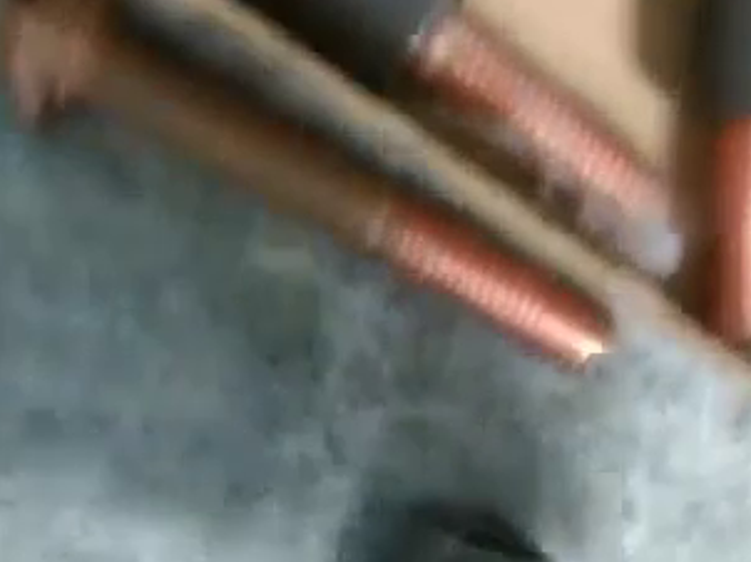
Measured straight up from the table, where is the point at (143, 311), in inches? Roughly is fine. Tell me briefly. Its height is 0 inches.
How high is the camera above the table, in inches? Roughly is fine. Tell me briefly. It's 5 inches up.
